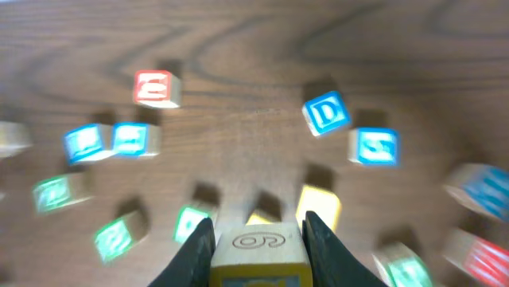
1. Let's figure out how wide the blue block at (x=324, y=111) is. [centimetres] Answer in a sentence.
To fit around the blue block at (x=324, y=111), the fingers should spread 3.5 centimetres.
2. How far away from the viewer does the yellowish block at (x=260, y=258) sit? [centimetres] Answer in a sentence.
From the lens, the yellowish block at (x=260, y=258) is about 7.3 centimetres away.
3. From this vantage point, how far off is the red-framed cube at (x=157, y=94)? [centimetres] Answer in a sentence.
The red-framed cube at (x=157, y=94) lies at roughly 24.7 centimetres from the camera.
